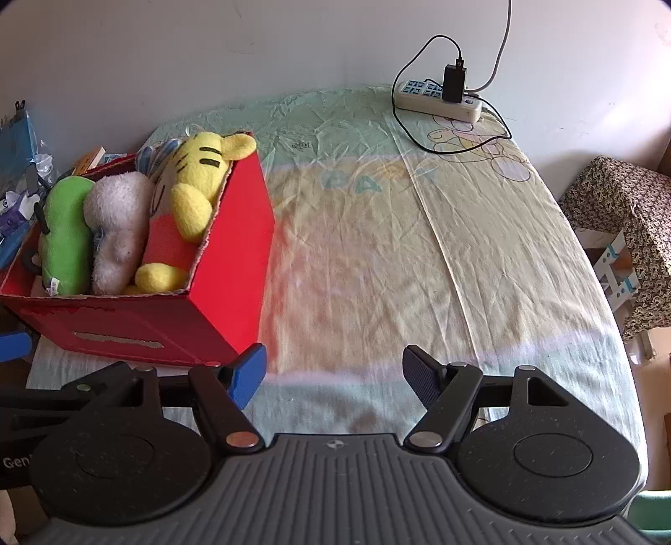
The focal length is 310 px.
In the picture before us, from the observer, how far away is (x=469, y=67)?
1.845 feet

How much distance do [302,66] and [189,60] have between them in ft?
0.858

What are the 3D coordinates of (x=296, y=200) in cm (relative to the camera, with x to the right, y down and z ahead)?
(-5.3, -9.5, 40.4)

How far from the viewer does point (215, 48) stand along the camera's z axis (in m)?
0.517

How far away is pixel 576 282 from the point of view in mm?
292

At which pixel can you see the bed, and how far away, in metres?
[420, 252], 0.338 metres

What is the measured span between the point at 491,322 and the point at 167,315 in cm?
28.1

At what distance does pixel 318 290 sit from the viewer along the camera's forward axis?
0.319 metres

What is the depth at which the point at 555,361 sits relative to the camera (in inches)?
9.62

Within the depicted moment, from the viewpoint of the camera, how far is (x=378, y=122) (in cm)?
51.3

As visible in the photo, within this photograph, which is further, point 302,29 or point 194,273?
point 302,29

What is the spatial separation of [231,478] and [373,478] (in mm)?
25

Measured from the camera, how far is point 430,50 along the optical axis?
1.766 feet

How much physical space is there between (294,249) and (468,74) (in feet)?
1.981

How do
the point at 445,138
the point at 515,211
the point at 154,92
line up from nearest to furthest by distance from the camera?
1. the point at 515,211
2. the point at 445,138
3. the point at 154,92

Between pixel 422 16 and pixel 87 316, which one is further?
pixel 422 16

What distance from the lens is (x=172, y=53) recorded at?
0.504 metres

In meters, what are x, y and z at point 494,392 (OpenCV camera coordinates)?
(0.049, 0.037, 0.083)
